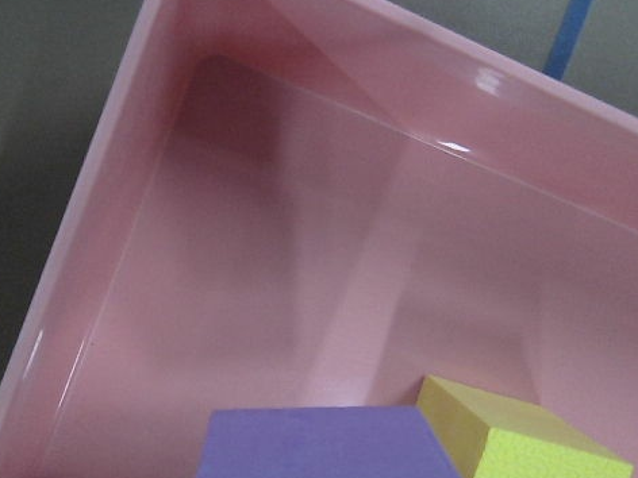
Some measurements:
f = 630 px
Pixel [268, 328] has a depth from the camera of 0.277 m.
The distance between the lens and pixel [389, 335] is 0.288 m.
When pixel [507, 76] and pixel [514, 405] are compared by distance to the camera, the closer is pixel [507, 76].
From the look of it, pixel [567, 473] is 0.237 m from the camera.
The camera depth at pixel [426, 204] is 0.285 m.
The camera is separated from pixel [315, 245] by 0.278 m.
